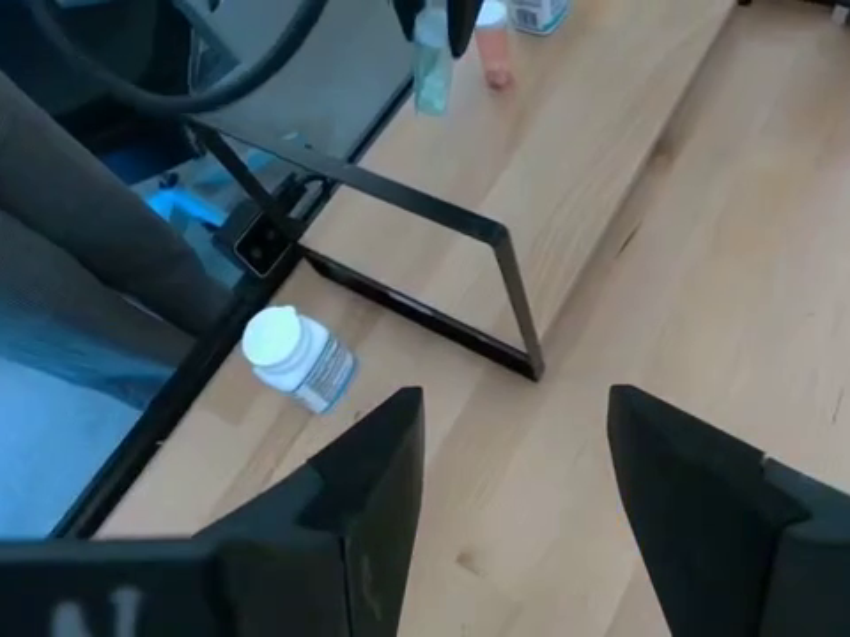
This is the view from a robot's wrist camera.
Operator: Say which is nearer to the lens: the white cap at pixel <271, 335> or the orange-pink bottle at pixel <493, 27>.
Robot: the white cap
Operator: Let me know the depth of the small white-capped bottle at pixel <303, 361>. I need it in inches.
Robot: 14.1 in
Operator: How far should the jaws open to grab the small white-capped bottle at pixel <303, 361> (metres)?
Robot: 0.049 m
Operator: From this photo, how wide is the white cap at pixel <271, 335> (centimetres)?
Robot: 3.6 cm
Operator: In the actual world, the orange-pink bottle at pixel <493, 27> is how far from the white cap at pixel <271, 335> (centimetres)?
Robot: 26.9 cm
